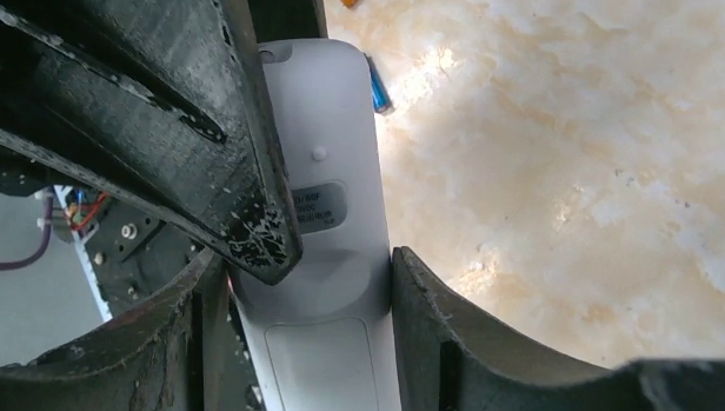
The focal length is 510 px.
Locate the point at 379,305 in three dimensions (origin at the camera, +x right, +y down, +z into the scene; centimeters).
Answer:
(0.4, 2.7, 13.8)

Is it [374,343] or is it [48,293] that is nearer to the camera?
[374,343]

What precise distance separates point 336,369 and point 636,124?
8.86 inches

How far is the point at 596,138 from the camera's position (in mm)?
289

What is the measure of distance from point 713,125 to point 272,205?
0.26 metres

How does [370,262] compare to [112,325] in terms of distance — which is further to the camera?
[370,262]

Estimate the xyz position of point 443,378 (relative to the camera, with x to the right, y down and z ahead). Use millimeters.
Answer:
(13, 28, 83)

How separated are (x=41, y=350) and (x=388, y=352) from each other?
0.49 metres

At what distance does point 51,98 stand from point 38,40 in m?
0.01

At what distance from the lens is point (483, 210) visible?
0.31m

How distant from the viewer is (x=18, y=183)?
0.37 meters

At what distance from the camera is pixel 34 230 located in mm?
509

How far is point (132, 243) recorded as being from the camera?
43.2cm

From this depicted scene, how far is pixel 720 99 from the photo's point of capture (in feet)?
0.87

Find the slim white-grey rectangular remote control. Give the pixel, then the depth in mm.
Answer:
(323, 213), 120 mm

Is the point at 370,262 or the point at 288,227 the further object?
the point at 370,262

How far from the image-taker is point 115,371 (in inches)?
2.51

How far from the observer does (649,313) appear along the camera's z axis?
0.900ft
